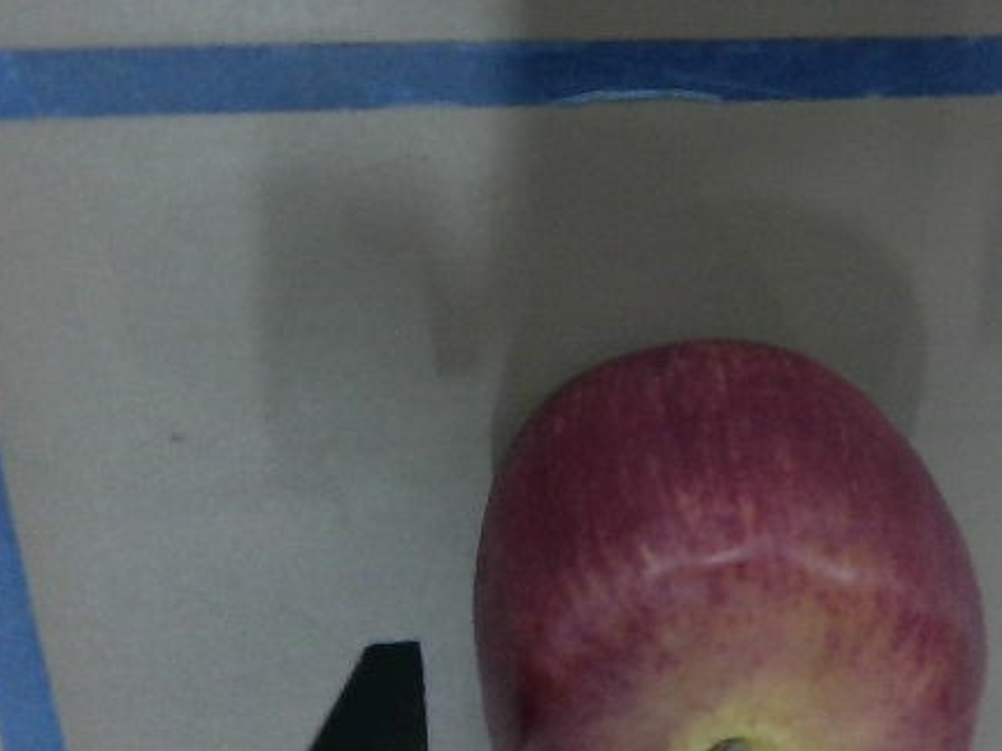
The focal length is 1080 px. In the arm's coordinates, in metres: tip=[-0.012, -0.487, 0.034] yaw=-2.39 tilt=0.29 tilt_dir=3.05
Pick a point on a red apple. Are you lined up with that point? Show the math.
Red apple: at (731, 635)
Spot straight below the gripper: (745, 660)
Error right in the image ≈ -0.008 m
Error up in the image ≈ 0.021 m
Image right, in the arm's axes = (cos(yaw), sin(yaw)) = (cos(-2.39), sin(-2.39)) = (-0.731, -0.683)
Image up, in the arm's axes = (-sin(yaw), cos(yaw)) = (0.683, -0.731)
Move = error right × image right + error up × image up = -0.008 × (-0.731, -0.683) + 0.021 × (0.683, -0.731) = (0.020, -0.010) m
New position = tip + move = (-0.012, -0.487) + (0.020, -0.010) = (0.008, -0.497) m
Length of the move = √(0.020² + (-0.010)²) = 0.022 m
Lined up (within 0.02 m)? 0.022 ≥ 0.02, so no
